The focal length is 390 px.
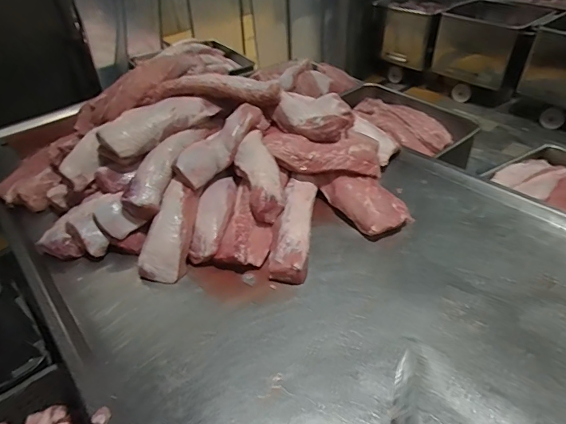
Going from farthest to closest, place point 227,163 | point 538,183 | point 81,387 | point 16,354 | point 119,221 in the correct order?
1. point 538,183
2. point 227,163
3. point 119,221
4. point 16,354
5. point 81,387

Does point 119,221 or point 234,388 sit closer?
point 234,388

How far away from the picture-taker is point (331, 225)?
3.545ft

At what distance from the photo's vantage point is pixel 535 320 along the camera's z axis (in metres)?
0.811

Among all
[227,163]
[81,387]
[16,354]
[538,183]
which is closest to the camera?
[81,387]

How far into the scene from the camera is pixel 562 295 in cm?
85.0

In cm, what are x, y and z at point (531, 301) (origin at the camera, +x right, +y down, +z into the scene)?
(53.6, 19.4, 84.7)

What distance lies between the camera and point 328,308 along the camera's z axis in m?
0.858

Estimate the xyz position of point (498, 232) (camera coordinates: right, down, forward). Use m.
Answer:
(0.552, 0.052, 1.006)

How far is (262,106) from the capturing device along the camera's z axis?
1.219 metres

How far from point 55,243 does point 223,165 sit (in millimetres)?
471

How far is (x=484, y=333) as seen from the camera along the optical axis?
2.603 feet

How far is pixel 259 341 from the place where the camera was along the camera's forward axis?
0.806 m

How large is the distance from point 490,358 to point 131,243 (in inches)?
33.66

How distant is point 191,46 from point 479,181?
7.088ft

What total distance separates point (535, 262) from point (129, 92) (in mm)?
1207

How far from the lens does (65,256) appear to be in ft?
3.276

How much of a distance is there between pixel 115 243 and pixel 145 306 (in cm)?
21.4

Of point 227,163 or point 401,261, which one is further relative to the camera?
point 227,163

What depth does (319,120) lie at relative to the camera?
3.772 ft

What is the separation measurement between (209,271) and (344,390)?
42.1 centimetres

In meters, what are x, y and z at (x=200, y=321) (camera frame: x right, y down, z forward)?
(-0.179, 0.237, 0.848)

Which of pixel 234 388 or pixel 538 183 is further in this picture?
pixel 538 183
